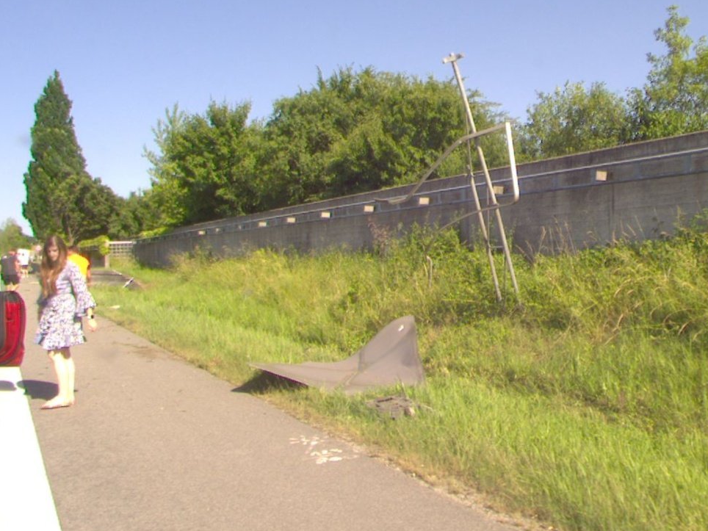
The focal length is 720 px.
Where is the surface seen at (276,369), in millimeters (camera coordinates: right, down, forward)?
(-863, 1147, 8601)

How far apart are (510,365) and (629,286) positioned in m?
1.73

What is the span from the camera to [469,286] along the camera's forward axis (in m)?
11.4

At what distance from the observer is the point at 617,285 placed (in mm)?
8611

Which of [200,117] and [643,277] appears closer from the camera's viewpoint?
[643,277]

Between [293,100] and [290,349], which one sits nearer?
[290,349]

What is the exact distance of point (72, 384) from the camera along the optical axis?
26.1 ft

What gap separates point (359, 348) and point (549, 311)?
142 inches

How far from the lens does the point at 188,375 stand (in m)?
9.55

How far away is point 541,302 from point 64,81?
5933cm

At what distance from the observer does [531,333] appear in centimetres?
918

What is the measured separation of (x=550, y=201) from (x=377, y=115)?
9155 millimetres

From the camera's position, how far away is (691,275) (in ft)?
25.5

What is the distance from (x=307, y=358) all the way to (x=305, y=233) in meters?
10.1

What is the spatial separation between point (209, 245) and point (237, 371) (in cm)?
2122

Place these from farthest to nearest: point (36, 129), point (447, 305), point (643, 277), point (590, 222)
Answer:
point (36, 129)
point (447, 305)
point (590, 222)
point (643, 277)

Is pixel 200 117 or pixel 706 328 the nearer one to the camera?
pixel 706 328

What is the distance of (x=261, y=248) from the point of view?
24.5 metres

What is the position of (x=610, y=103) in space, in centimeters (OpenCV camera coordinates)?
(425, -259, 1144)

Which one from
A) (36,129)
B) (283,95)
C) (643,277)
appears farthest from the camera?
(36,129)

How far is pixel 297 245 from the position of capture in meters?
21.5

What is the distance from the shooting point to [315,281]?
15951 mm

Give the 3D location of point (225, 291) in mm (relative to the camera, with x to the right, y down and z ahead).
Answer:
(-3625, 699, 21723)
